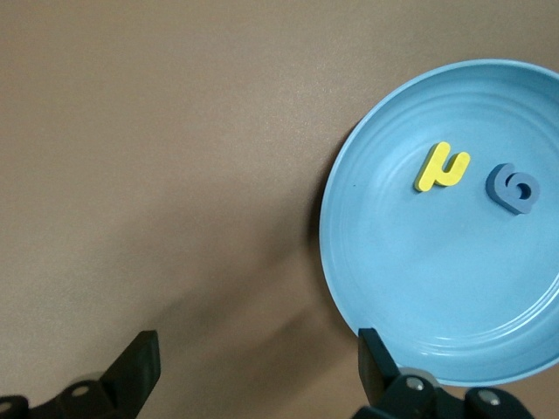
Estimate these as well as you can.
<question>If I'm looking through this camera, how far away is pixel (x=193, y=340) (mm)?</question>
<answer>Approximately 223 millimeters.</answer>
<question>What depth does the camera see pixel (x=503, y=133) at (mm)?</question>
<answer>That's 214 millimeters.</answer>
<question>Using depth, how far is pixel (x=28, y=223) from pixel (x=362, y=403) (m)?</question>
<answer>Straight line: 0.251 meters.</answer>
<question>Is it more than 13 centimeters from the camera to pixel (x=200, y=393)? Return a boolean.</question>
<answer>True</answer>
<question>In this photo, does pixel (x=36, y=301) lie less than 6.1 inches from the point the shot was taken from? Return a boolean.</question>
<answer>False</answer>
